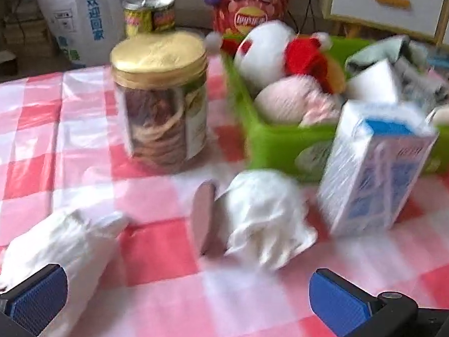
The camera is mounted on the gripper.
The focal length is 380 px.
With the bright green plastic tray at (293, 150) as the goal, is the required motion of the shiny metal can at (147, 11) to the left or to the right in the image?
(A) right
(B) left

A

If the robot picked up the jar at (159, 70), which horizontal direction would it need to carry it to reach the bright green plastic tray at (293, 150)?
(A) right
(B) left

A

In the image, to move the jar at (159, 70) to the shiny metal can at (147, 11), is the direction down or up?
(A) up
(B) down

A

Can you tell me if the jar at (159, 70) is narrow enough for a gripper that opens to 4 centimetres?
(A) Yes
(B) No

B

I need the image direction: is the bright green plastic tray at (293, 150) up or down from the shiny metal can at (147, 11) in this shot?
(A) down
(B) up

A

